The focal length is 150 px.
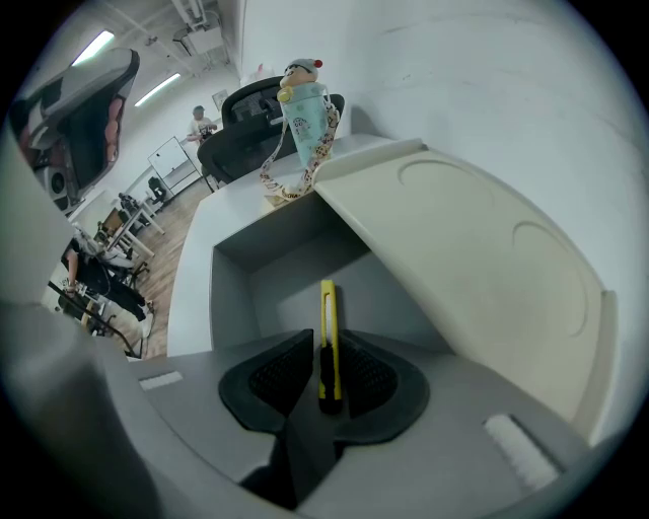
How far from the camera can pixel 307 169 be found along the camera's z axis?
0.265m

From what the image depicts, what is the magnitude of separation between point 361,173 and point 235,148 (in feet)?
1.467

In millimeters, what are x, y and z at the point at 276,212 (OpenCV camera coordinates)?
(-44, -39, 131)

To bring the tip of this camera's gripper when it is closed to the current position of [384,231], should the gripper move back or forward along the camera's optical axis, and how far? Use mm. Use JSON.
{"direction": "back", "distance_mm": 24}

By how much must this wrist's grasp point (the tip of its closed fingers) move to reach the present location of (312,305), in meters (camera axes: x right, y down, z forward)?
(-0.003, -0.011, 0.018)

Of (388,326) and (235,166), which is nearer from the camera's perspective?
(388,326)

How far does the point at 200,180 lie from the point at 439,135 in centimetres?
628.5

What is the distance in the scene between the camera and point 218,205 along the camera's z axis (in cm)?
33.1

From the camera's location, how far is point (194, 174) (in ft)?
12.340

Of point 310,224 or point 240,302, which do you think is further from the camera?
point 310,224

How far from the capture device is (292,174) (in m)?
0.332

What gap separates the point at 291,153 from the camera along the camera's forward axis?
0.447 m

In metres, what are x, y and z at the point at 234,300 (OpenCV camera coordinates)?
(-0.075, 0.038, 0.114)

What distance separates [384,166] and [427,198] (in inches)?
2.13

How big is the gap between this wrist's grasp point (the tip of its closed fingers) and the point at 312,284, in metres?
0.040

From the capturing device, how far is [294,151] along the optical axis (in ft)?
1.461

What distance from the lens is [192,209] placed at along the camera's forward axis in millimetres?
2722

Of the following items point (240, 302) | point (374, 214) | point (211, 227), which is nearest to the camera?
point (374, 214)

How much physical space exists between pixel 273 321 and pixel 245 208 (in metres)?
0.245

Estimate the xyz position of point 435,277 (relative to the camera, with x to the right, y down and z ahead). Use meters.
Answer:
(0.051, 0.010, 0.061)

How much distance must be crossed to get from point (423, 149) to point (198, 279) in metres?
0.338

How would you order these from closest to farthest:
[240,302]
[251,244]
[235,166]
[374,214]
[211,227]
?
[374,214] → [240,302] → [251,244] → [211,227] → [235,166]

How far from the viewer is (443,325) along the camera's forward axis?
5.1cm

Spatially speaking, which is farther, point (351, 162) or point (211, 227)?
point (211, 227)

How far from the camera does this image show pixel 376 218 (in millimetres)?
89

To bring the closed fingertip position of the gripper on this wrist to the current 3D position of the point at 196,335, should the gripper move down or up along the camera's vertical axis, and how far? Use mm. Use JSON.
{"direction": "down", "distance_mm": 39}

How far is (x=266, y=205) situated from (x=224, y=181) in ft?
1.167
